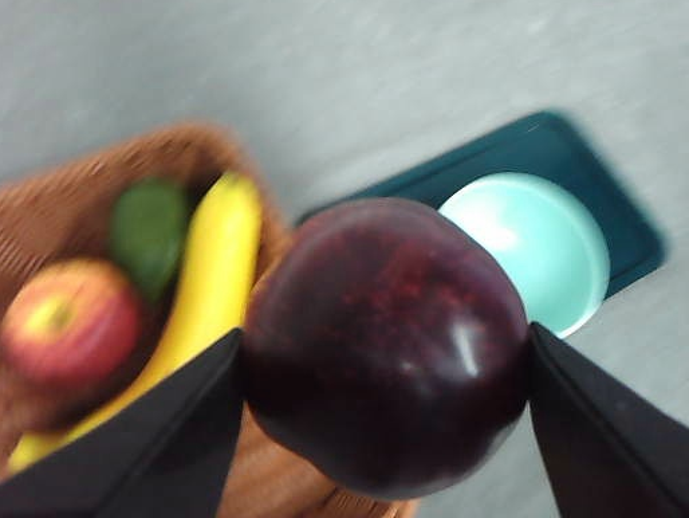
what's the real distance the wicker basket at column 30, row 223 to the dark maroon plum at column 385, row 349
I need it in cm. roughly 36.8 centimetres
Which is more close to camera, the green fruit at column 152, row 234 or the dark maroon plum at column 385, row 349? the dark maroon plum
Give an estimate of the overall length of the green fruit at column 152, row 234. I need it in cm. roughly 7.4 centimetres
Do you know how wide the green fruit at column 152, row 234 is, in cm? roughly 4.5 centimetres
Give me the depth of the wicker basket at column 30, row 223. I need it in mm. roughly 391 millimetres
